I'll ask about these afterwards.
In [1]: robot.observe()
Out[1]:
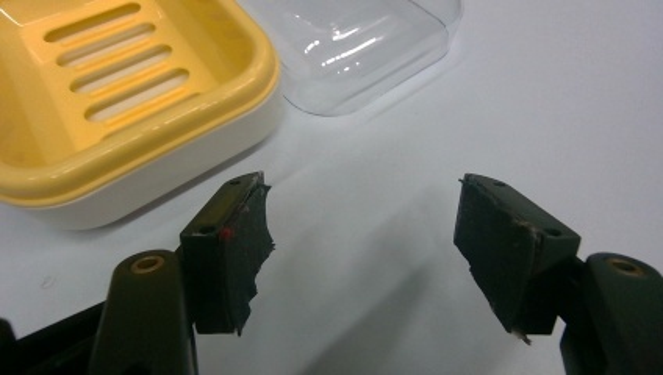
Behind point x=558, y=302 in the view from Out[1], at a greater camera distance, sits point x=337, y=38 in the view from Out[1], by 0.099 m.
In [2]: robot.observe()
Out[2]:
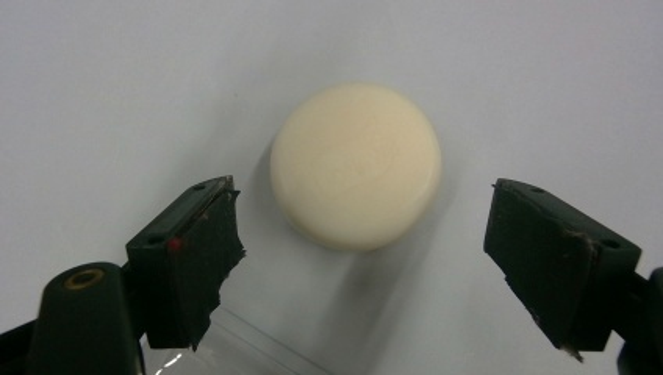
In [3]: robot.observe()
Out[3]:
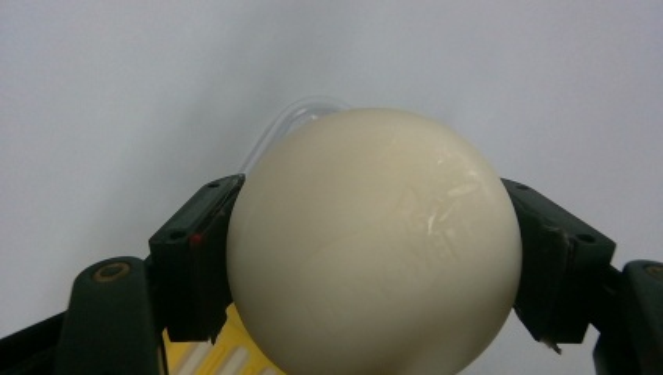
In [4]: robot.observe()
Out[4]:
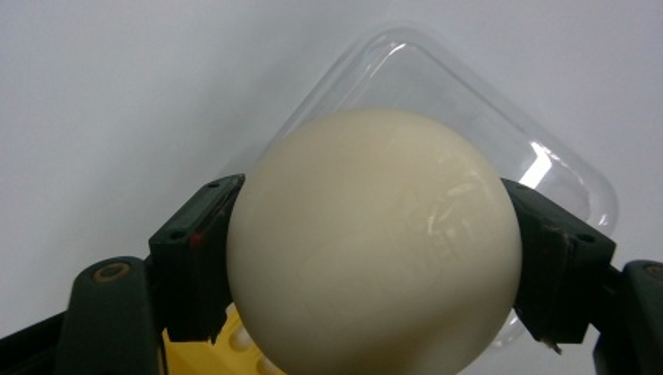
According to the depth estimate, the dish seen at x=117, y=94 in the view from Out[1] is 0.137 m from the camera.
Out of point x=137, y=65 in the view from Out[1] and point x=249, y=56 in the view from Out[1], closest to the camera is point x=249, y=56 in the view from Out[1].
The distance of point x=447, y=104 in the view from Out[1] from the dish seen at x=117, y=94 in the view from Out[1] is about 0.141 m.
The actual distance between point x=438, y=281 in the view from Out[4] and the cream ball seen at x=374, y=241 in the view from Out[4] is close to 0.015 m.
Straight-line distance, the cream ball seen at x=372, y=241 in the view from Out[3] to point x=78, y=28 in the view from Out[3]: 0.209 m.
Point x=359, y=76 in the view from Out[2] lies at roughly 0.169 m from the camera.
